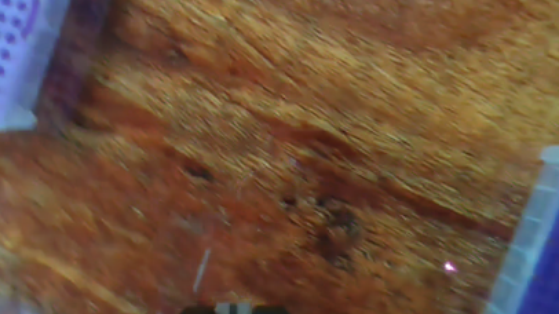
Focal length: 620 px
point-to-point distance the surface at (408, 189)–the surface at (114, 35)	19 cm.
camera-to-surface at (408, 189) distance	37 cm.
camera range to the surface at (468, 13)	36 cm.
